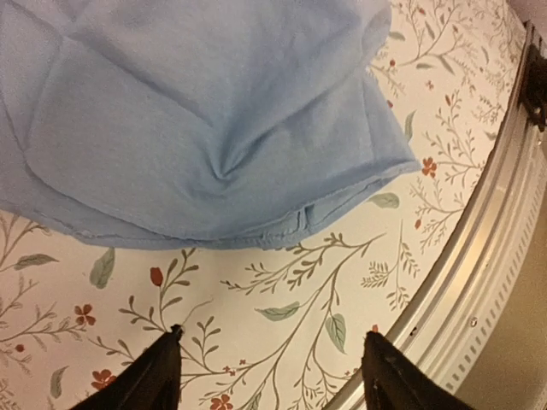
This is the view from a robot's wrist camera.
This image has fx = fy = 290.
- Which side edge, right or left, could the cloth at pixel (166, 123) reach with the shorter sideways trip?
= left
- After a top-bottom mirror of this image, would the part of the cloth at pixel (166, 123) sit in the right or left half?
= left
